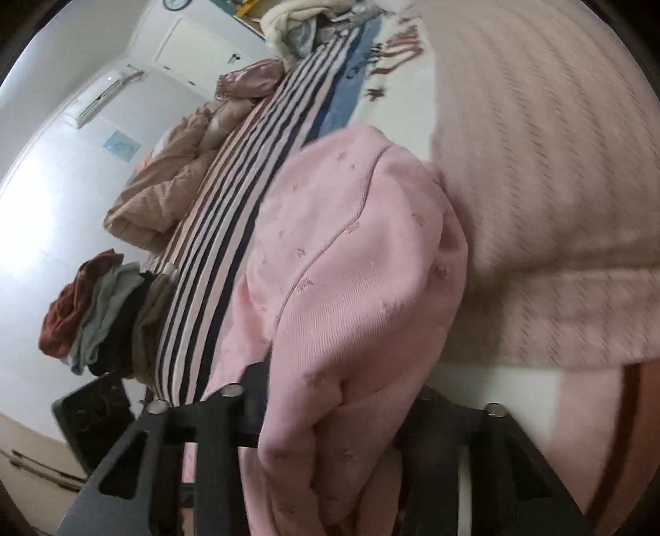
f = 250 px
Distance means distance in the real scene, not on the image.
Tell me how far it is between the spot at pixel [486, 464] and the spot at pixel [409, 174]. Roughly 3.9 inches.
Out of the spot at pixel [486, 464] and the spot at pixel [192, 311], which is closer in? The spot at pixel [486, 464].
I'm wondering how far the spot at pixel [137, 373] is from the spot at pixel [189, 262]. Roughly 10.0 inches.
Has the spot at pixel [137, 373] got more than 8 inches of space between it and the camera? Yes.
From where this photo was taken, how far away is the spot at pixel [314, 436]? Roughly 2.6 inches.
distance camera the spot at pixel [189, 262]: Roughly 18.5 inches.
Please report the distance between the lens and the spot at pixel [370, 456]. Roughly 2.6 inches.
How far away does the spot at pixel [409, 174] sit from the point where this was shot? Roughly 3.3 inches.
